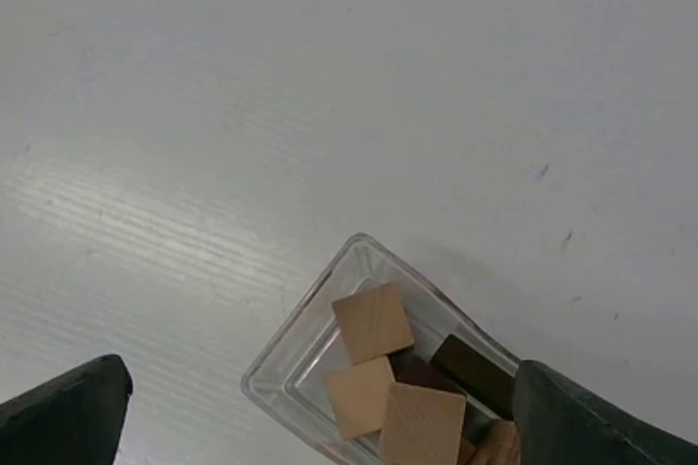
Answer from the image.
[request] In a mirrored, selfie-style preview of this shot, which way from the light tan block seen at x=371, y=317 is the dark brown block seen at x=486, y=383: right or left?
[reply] left
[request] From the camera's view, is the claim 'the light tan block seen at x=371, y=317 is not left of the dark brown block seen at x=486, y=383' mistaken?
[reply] yes
